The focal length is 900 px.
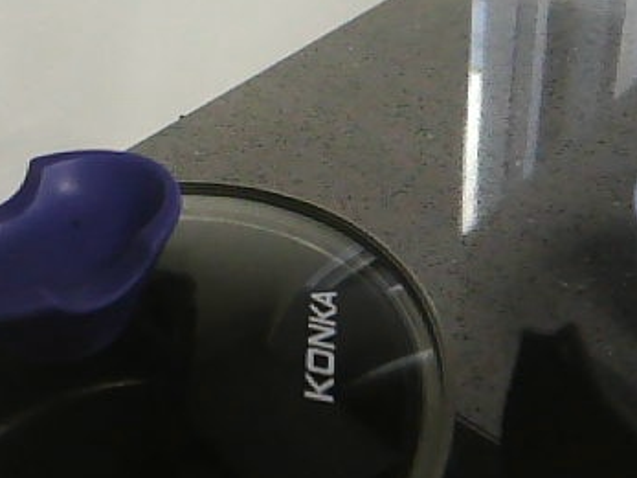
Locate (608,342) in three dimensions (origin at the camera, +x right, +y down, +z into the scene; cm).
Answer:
(12.8, 4.5, 43.0)

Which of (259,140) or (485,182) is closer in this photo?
(485,182)

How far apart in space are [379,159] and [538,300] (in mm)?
141

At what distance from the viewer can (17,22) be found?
1.533 ft

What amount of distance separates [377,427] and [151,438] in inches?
1.99

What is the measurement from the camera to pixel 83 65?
514 millimetres

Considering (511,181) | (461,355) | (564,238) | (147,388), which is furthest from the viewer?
(511,181)

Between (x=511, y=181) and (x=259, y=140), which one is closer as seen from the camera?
(x=511, y=181)

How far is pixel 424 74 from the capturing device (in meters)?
0.625

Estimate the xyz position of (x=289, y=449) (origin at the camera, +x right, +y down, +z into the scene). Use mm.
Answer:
(-7, 43, 197)

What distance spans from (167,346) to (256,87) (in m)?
0.418

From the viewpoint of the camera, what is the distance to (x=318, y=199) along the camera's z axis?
1.705 feet

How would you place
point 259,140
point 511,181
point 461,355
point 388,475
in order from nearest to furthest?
point 388,475 < point 461,355 < point 511,181 < point 259,140

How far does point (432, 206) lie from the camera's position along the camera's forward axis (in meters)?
0.511

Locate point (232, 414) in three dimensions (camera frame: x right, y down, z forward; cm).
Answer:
(-1.9, 3.8, 20.6)

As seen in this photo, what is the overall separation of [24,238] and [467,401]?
24.6 cm

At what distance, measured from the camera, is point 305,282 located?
0.784 feet

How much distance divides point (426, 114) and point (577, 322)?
19.2 cm

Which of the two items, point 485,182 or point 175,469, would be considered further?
point 485,182

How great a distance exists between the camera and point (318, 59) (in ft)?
2.126

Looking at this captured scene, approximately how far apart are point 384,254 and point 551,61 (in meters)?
0.425

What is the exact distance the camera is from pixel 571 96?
594 millimetres

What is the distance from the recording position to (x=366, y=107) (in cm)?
59.5
